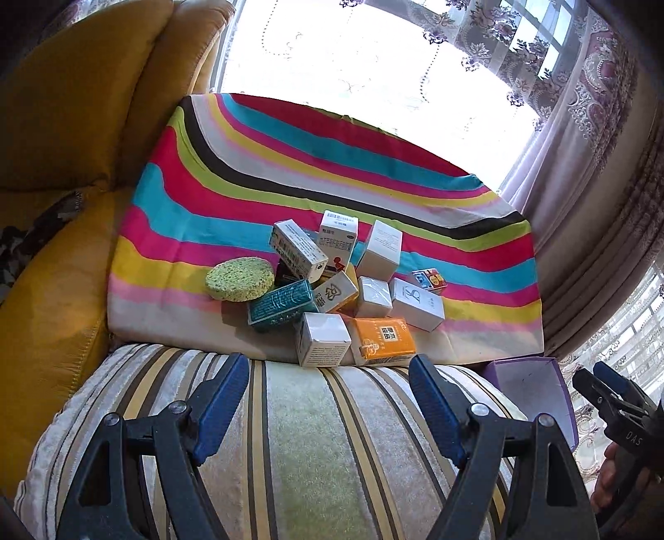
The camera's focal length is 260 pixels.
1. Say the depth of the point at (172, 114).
27.9 centimetres from the camera.
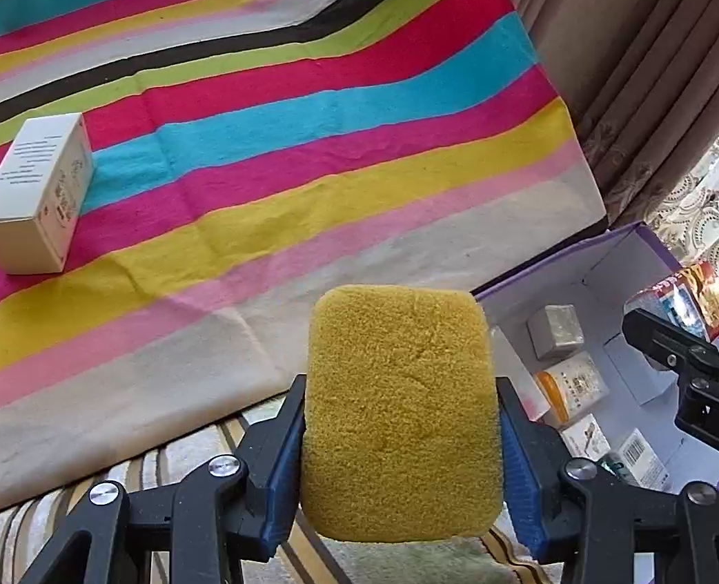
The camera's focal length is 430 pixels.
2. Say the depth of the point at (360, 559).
12.0 centimetres from the camera.
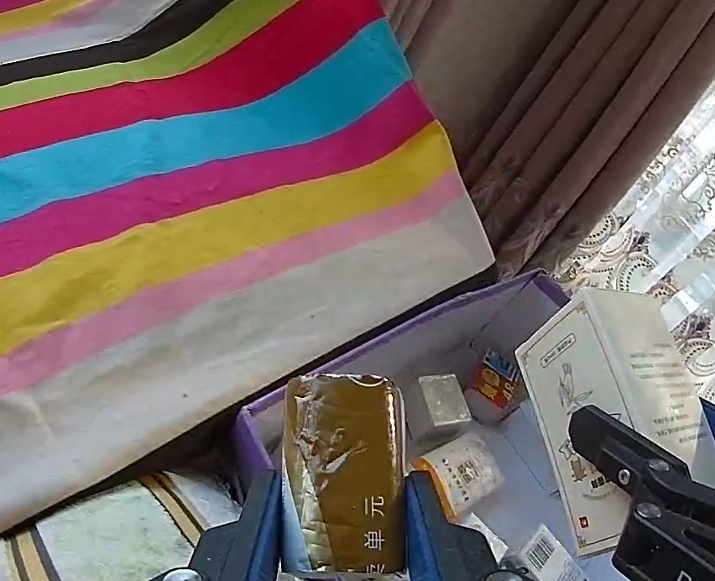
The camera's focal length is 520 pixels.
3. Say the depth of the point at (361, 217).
37.5 centimetres from the camera.
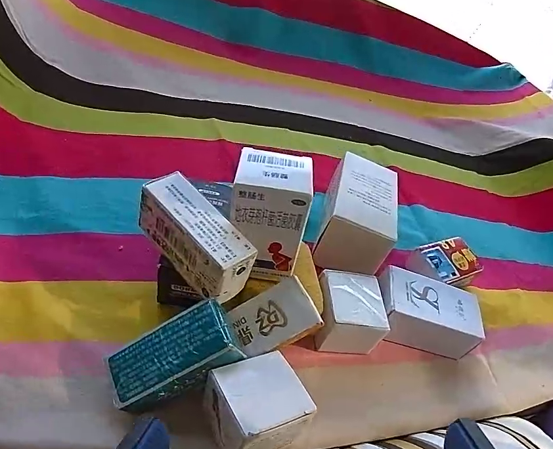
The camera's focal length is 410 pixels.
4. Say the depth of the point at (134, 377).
18.1 centimetres from the camera.
